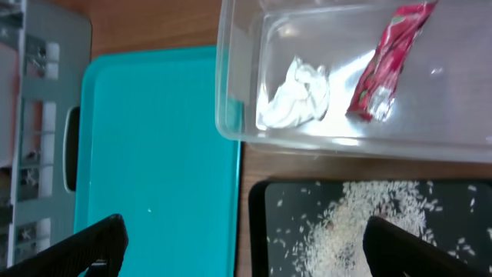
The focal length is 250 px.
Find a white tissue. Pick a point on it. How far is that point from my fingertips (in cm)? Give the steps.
Where the fingertips would meet: pixel (243, 229), depth ≈ 9.5 cm
White tissue: pixel (300, 103), depth ≈ 28.4 cm
Forward = object depth - fingertip depth = 28.4 - 9.5 = 18.9 cm
Right of the fingertips ≈ 6.4 cm
Down from the fingertips ≈ -7.4 cm
Distance = √(forward² + right² + down²) = √(18.9² + 6.4² + (-7.4)²) = 21.3 cm
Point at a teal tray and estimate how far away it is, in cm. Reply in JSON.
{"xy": [157, 175], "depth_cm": 39.6}
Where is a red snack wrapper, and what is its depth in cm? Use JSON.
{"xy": [373, 96], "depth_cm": 28.4}
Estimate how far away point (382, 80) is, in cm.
27.9
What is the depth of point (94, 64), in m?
0.431
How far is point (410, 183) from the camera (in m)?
0.281
